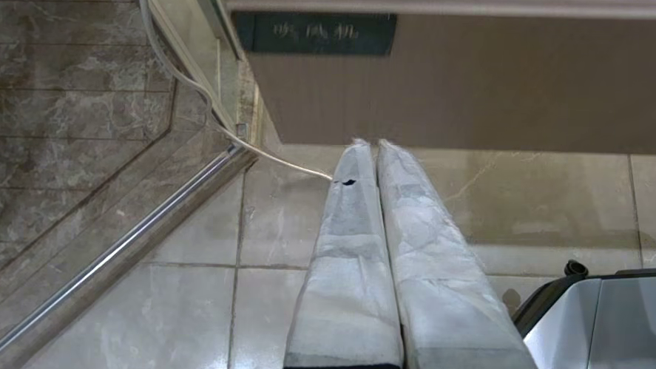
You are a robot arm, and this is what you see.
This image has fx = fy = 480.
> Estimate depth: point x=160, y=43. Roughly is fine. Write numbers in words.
four hundred two millimetres
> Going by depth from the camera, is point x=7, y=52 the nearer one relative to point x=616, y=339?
no
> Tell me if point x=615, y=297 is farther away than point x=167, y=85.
no
